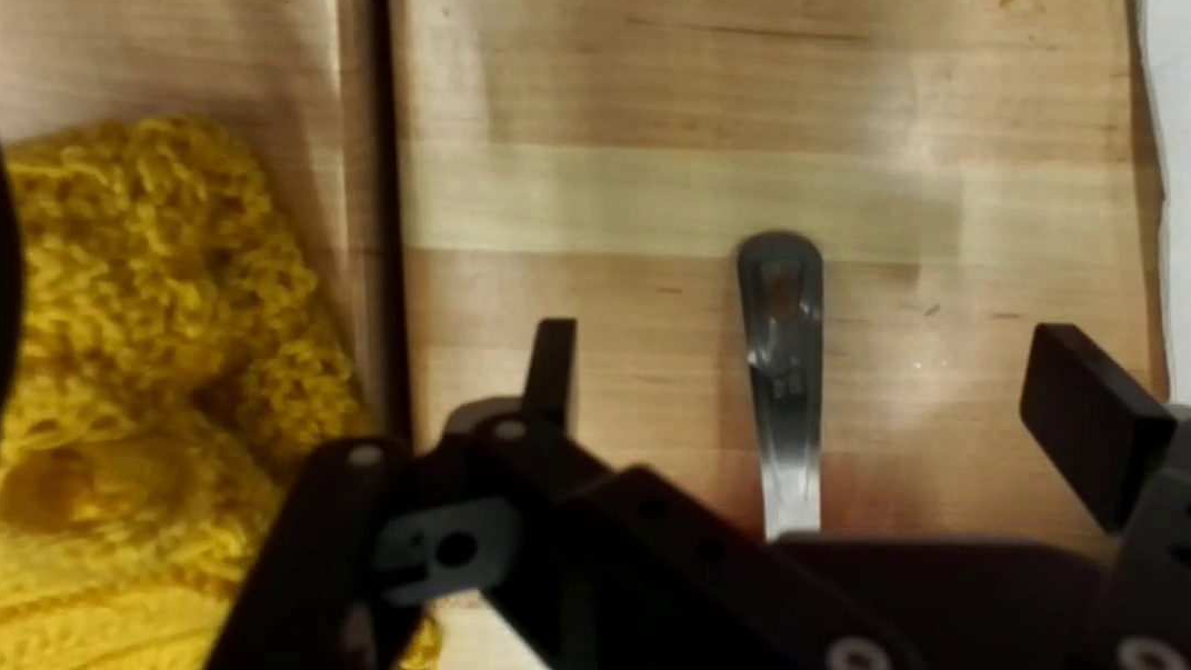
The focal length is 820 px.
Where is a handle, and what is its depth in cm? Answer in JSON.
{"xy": [784, 371], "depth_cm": 19.9}
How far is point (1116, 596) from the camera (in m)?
0.076
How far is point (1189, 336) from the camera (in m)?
0.203
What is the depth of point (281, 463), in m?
0.182
